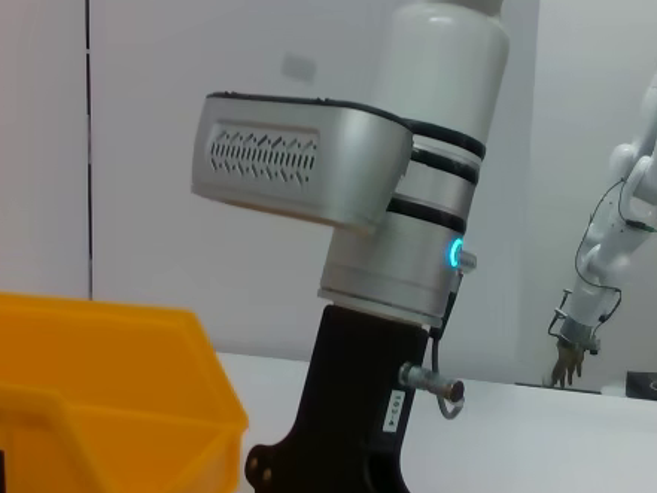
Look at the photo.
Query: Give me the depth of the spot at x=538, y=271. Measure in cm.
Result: 254.5 cm.
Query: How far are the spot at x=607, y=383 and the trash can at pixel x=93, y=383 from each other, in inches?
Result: 88.6 in.
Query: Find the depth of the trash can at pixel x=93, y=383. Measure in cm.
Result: 52.9 cm.
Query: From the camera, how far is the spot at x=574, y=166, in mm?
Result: 2468 mm.
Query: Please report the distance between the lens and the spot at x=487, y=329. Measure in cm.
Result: 80.5 cm.
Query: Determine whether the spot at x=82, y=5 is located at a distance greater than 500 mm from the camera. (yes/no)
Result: Yes.
